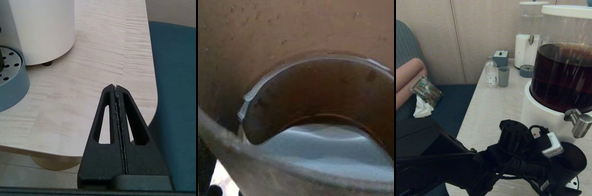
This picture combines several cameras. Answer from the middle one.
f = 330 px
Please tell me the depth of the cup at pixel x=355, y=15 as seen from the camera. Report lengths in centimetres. ~10.4 centimetres
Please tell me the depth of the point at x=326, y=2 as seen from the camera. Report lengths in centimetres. ~10.0 centimetres
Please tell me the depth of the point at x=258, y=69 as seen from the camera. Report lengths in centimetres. ~10.7 centimetres
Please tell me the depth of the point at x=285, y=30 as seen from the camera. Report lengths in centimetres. ~10.4 centimetres
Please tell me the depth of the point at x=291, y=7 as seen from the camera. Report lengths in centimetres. ~9.9 centimetres
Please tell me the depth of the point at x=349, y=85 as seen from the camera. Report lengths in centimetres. ~12.2 centimetres
